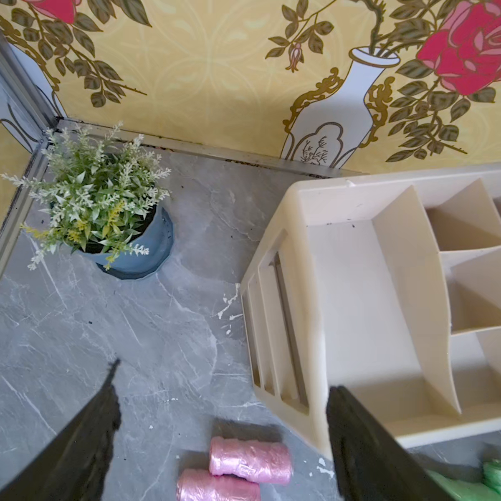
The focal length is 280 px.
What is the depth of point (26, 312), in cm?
42.0
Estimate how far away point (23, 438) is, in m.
0.37
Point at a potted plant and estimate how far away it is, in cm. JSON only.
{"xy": [103, 193], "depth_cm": 28.6}
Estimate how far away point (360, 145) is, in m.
0.49
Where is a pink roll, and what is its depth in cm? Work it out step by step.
Location: (259, 461)
Edges: (210, 456), (292, 465)
Size in the image = √((292 − 210)² + (465 − 456)²) = 82 px
Physical size ≈ 10.1 cm
Depth = focal length × physical size / size in the image = 280 × 10.1 / 82 = 34.5 cm
